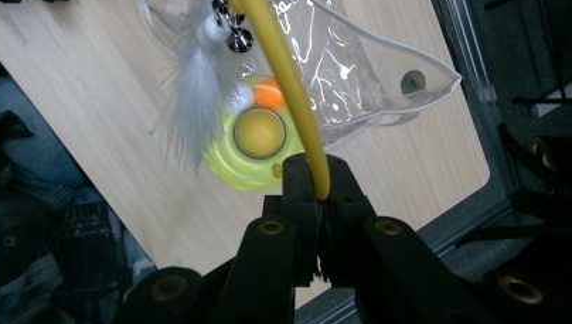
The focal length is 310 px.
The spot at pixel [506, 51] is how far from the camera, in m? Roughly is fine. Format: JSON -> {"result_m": 1.3}
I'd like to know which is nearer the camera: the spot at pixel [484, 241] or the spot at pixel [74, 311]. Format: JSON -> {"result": "spot at pixel [74, 311]"}
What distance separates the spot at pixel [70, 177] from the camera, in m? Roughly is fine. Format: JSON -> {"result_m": 0.5}
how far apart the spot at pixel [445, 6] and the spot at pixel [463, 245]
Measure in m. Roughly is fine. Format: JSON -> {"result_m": 1.0}
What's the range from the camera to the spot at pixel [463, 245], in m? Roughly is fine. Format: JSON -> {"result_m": 1.4}
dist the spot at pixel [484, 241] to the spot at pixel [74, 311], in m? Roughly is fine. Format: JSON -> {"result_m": 1.6}
